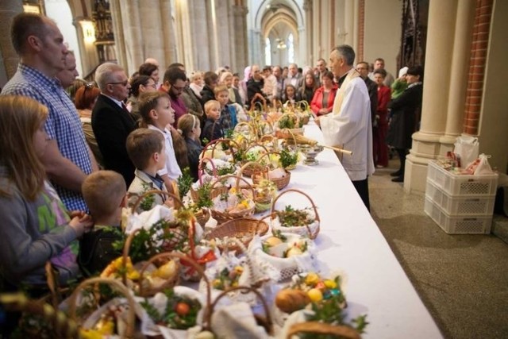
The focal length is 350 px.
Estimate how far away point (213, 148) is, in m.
3.311
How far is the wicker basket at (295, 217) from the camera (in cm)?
188.7
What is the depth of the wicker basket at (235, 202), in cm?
215.6
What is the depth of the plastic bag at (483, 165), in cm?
377.3
